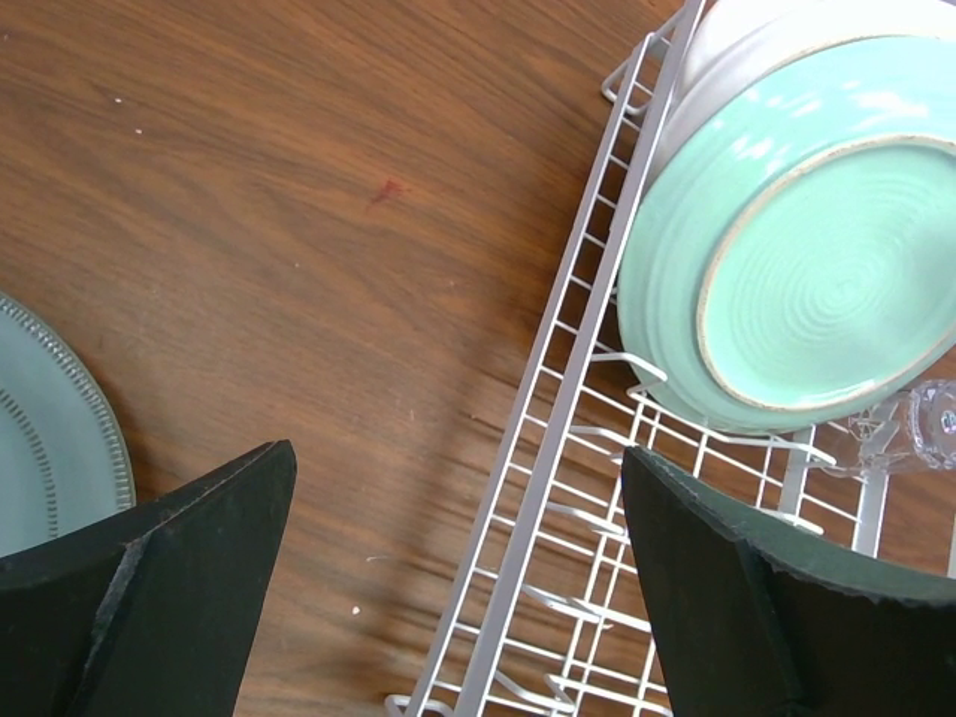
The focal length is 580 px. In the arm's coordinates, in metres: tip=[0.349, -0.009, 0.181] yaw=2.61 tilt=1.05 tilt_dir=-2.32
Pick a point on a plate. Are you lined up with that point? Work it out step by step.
Plate: at (64, 459)
Spot straight below the gripper: (351, 458)
Error right in the picture: about -0.117 m
Error up in the picture: about -0.002 m
Picture right, in the arm's axes = (cos(yaw), sin(yaw)) = (cos(2.61), sin(2.61)) = (-0.862, 0.507)
Picture up, in the arm's axes = (-sin(yaw), cos(yaw)) = (-0.507, -0.862)
Move = error right * picture right + error up * picture up = -0.117 * (-0.862, 0.507) + (-0.002) * (-0.507, -0.862) = (0.102, -0.058) m
Goal = tip + move = (0.349, -0.009) + (0.102, -0.058) = (0.451, -0.067) m
Distance to move = sqrt(0.102^2 + (-0.058)^2) = 0.117 m
Lined up (within 0.02 m)? 0.117 >= 0.02, so no
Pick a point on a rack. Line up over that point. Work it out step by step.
Rack: at (542, 634)
Spot straight below the gripper: (351, 458)
Error right in the picture: about 0.112 m
Error up in the picture: about -0.099 m
Picture right, in the arm's axes = (cos(yaw), sin(yaw)) = (cos(2.61), sin(2.61)) = (-0.862, 0.507)
Picture up, in the arm's axes = (-sin(yaw), cos(yaw)) = (-0.507, -0.862)
Move = error right * picture right + error up * picture up = 0.112 * (-0.862, 0.507) + (-0.099) * (-0.507, -0.862) = (-0.046, 0.142) m
Goal = tip + move = (0.349, -0.009) + (-0.046, 0.142) = (0.303, 0.133) m
Distance to move = sqrt((-0.046)^2 + 0.142^2) = 0.149 m
Already lined up (within 0.02 m)? 0.149 >= 0.02, so no
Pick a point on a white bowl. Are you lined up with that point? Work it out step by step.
White bowl: at (817, 26)
Spot straight below the gripper: (351, 458)
Error right in the picture: about 0.155 m
Error up in the picture: about 0.175 m
Picture right, in the arm's axes = (cos(yaw), sin(yaw)) = (cos(2.61), sin(2.61)) = (-0.862, 0.507)
Picture up, in the arm's axes = (-sin(yaw), cos(yaw)) = (-0.507, -0.862)
Move = error right * picture right + error up * picture up = 0.155 * (-0.862, 0.507) + 0.175 * (-0.507, -0.862) = (-0.222, -0.072) m
Goal = tip + move = (0.349, -0.009) + (-0.222, -0.072) = (0.127, -0.081) m
Distance to move = sqrt((-0.222)^2 + (-0.072)^2) = 0.233 m
Lined up (within 0.02 m)? 0.233 >= 0.02, so no
